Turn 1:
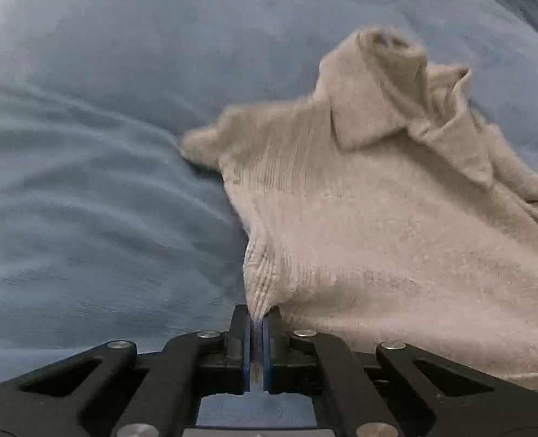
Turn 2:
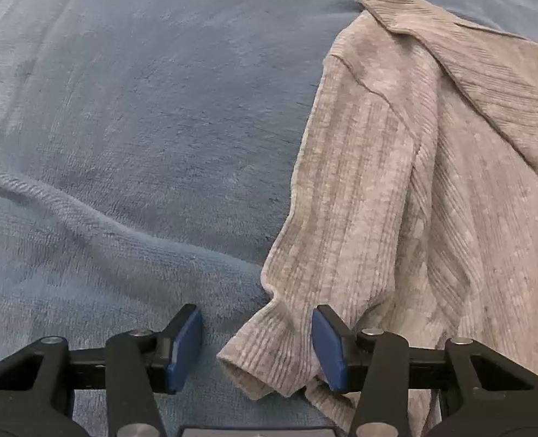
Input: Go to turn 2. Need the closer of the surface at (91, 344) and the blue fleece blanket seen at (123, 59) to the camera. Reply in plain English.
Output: Looks like the surface at (91, 344).
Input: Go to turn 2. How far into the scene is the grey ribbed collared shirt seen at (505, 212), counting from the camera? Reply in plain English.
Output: About 0.224 meters from the camera.
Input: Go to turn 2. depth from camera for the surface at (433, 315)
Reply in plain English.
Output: It's roughly 0.182 meters from the lens.
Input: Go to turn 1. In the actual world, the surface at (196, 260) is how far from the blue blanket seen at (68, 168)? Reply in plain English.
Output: About 0.136 meters apart.
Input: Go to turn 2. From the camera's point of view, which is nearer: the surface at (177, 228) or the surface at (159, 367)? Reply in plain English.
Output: the surface at (159, 367)
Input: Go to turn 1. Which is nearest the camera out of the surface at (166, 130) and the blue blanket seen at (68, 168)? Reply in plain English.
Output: Closer: the blue blanket seen at (68, 168)
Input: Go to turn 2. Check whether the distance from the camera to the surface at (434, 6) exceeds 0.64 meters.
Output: no
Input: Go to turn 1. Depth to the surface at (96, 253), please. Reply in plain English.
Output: 0.261 meters, roughly.
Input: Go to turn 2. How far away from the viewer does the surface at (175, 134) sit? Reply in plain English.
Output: It's roughly 0.207 meters from the lens.
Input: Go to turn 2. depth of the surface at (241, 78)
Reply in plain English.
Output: Looks like 0.231 meters.
